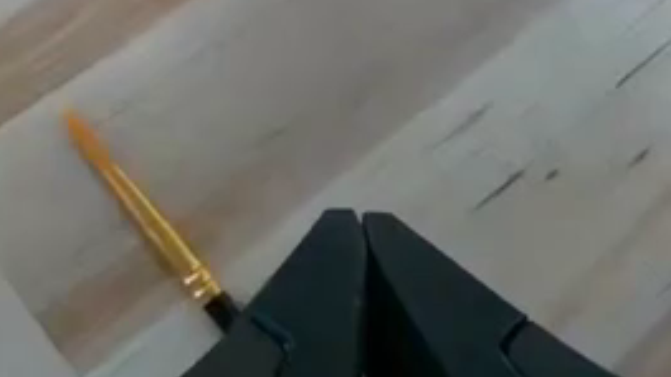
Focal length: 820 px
the spot at x=444, y=337 depth value	7.2 cm
the spot at x=100, y=368 depth	13.4 cm
depth of the spot at x=77, y=56	14.6 cm
foreground pick, the spot at x=550, y=256 vs the spot at x=226, y=355	The spot at x=226, y=355
